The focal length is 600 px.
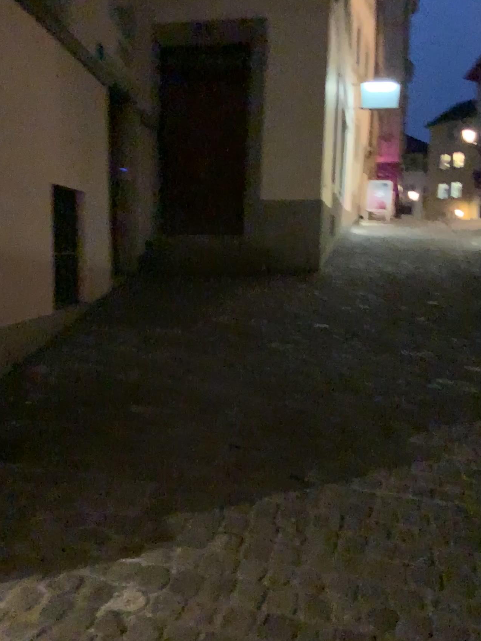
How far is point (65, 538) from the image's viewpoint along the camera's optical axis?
2072 mm

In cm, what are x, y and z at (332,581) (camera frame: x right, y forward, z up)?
(29, 189, -81)

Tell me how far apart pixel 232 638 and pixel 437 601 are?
0.62 metres

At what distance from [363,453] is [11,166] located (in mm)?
2782

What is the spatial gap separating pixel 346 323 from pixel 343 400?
1594mm

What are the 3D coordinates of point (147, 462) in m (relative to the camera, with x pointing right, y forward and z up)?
(-0.40, 2.60, -0.61)

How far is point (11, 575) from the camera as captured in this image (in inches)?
74.2

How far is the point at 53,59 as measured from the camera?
14.9 feet

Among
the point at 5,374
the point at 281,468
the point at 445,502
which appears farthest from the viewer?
the point at 5,374

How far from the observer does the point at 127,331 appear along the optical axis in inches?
177

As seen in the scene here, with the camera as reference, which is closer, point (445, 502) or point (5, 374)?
point (445, 502)

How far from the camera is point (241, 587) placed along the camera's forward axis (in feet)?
6.13

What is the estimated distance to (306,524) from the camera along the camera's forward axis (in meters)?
2.17

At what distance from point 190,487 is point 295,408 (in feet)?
3.08

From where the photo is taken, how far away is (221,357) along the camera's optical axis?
13.0 feet

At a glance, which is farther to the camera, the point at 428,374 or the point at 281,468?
the point at 428,374

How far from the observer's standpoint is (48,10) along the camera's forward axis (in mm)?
4266

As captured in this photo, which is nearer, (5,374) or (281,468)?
(281,468)

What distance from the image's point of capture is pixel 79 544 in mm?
2044

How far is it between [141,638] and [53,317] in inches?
135

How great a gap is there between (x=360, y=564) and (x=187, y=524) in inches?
24.2

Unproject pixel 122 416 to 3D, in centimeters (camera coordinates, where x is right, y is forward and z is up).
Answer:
(-60, 304, -49)

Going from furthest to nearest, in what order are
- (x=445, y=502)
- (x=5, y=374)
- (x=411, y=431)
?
1. (x=5, y=374)
2. (x=411, y=431)
3. (x=445, y=502)
